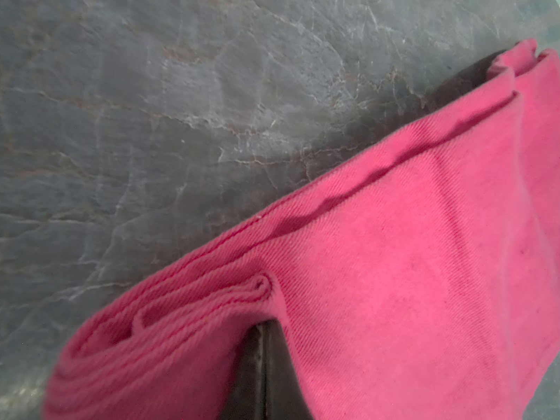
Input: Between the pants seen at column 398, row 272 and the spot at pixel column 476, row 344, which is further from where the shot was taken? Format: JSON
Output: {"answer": "spot at pixel column 476, row 344"}
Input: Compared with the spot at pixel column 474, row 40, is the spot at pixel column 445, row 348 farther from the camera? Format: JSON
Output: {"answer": false}
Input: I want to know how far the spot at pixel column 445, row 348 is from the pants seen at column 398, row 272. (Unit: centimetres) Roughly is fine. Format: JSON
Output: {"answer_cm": 5}
